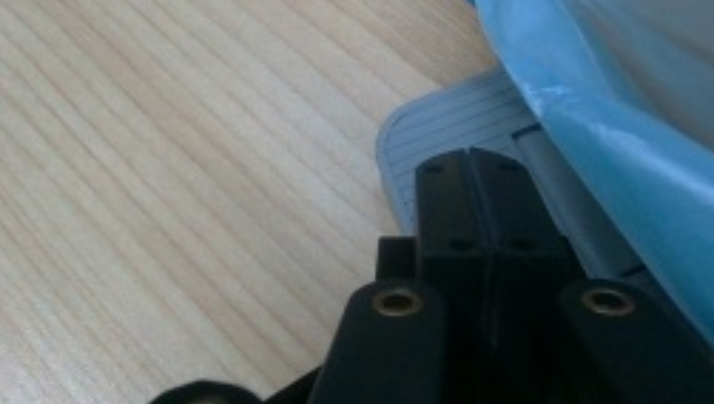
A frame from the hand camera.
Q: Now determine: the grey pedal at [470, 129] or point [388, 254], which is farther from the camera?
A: the grey pedal at [470, 129]
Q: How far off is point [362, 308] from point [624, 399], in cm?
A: 2.9 cm
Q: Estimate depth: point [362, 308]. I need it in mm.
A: 70 mm
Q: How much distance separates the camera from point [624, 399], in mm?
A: 55 mm
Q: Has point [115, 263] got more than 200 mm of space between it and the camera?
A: no
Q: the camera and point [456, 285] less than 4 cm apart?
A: no
